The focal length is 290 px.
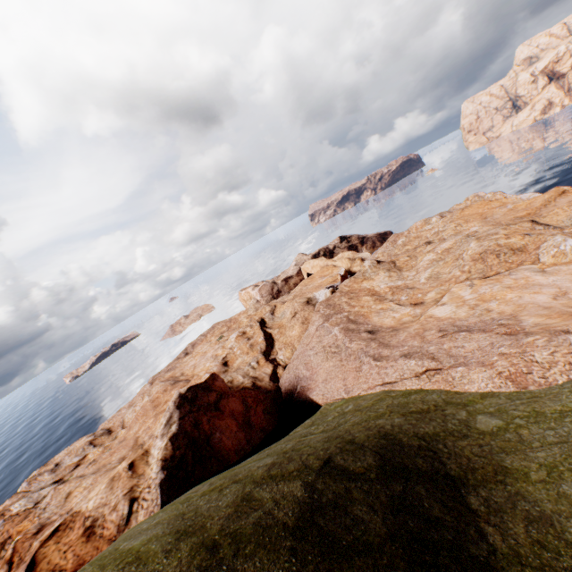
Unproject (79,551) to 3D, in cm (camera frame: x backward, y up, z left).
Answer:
(-1357, -1262, 977)

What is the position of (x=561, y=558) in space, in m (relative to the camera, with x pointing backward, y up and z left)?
(-7.43, -7.07, -7.16)

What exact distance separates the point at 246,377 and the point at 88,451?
2123cm

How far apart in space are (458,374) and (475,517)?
11203 mm

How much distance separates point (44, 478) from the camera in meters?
31.1

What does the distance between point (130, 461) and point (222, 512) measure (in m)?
12.2

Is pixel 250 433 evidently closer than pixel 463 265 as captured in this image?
Yes

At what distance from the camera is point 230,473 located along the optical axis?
13562 mm

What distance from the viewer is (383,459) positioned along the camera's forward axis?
11.4m

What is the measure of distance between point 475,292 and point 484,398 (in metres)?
12.3

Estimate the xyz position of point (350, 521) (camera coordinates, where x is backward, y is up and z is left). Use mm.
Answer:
(-8281, -6819, -1876)

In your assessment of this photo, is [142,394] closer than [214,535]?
No

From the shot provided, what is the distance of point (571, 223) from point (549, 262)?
29.4 feet

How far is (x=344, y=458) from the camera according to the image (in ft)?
38.3

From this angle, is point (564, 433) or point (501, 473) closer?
point (501, 473)

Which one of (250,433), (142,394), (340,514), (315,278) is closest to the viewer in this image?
(340,514)

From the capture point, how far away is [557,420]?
12.5 m

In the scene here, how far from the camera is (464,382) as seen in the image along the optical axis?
18.0 m

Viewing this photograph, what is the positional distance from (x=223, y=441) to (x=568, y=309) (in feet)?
81.4

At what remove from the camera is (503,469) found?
35.5 ft

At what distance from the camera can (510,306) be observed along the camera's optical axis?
21750 mm

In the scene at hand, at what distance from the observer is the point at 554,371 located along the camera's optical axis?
1527 centimetres

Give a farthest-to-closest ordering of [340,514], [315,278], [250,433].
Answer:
[315,278]
[250,433]
[340,514]
